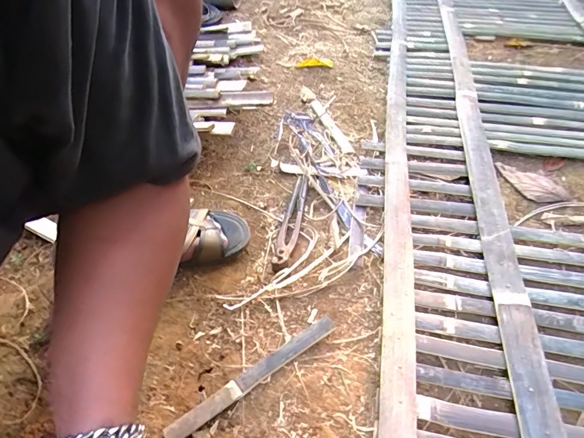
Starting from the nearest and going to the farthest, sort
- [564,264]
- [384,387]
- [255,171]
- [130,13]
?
1. [130,13]
2. [384,387]
3. [564,264]
4. [255,171]

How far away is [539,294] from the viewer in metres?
0.55

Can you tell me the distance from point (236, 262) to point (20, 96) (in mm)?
461

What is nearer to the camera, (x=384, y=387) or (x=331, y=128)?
(x=384, y=387)

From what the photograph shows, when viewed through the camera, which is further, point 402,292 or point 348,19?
point 348,19

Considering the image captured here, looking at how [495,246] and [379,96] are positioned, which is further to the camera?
[379,96]

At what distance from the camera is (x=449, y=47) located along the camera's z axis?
1.11 metres

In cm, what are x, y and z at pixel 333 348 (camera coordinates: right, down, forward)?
(5.6, 17.4, 52.2)

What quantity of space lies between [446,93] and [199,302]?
0.75 meters

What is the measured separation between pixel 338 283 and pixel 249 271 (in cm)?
13.9

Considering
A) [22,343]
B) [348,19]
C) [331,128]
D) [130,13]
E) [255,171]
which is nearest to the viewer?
[130,13]

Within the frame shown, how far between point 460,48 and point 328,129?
20.92 inches

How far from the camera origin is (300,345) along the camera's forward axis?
0.51 m

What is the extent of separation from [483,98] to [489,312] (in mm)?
584

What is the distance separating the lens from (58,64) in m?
0.17

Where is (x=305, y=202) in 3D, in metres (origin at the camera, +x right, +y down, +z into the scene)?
(0.024, -0.030, 0.714)

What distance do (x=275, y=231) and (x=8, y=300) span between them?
41.1 centimetres

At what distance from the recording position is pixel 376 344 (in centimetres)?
52.3

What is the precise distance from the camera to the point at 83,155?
232 mm

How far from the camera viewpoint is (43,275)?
0.60m

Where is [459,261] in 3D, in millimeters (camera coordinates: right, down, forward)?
(257, 65, 598)

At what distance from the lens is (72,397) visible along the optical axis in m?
0.26

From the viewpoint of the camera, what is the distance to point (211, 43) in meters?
1.01
